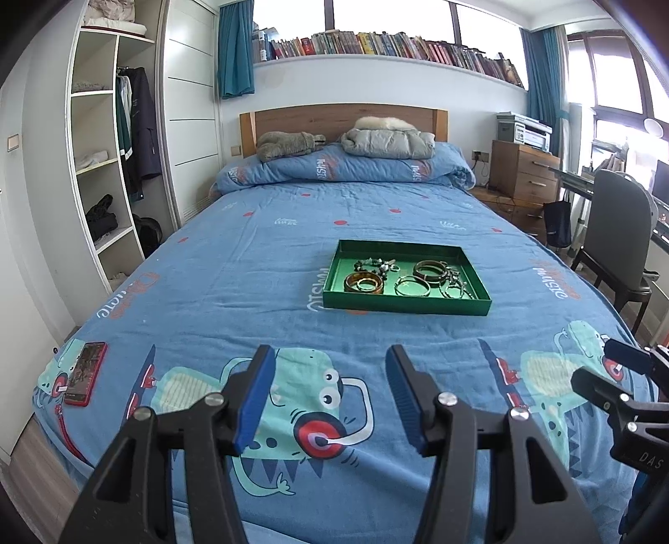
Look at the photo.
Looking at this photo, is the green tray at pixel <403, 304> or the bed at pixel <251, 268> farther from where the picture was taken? the bed
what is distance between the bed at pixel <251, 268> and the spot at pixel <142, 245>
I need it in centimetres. roughly 115.8 cm
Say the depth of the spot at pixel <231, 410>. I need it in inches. roughly 2.9 in
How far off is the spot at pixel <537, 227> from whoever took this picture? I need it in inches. roughly 60.7 in
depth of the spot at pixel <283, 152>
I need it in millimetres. roughly 1338 mm
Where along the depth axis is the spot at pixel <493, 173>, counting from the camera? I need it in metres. roughly 1.698 m
